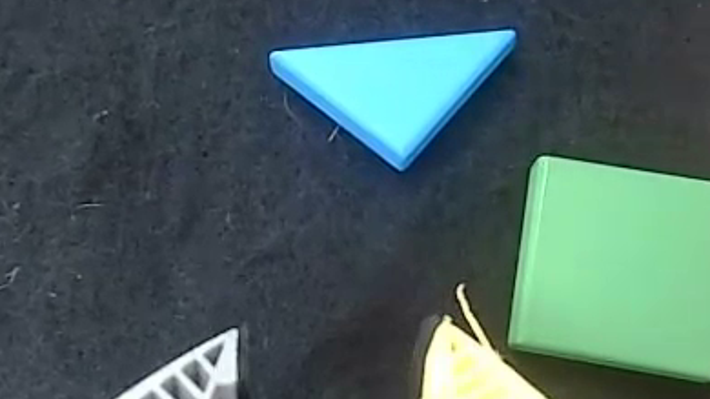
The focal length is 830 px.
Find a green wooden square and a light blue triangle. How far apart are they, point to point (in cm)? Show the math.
Green wooden square: at (621, 265), depth ≈ 14.5 cm
Light blue triangle: at (401, 84), depth ≈ 15.9 cm
Offset in the image plane ≈ 5.0 cm
Depth offset = 15.9 − 14.5 = 1.4 cm
Distance = √(offset in the image plane² + depth offset²) = √(5.0² + 1.4²) = 5.2 cm
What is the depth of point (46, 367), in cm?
16.0
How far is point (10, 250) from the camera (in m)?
0.17
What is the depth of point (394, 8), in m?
0.17
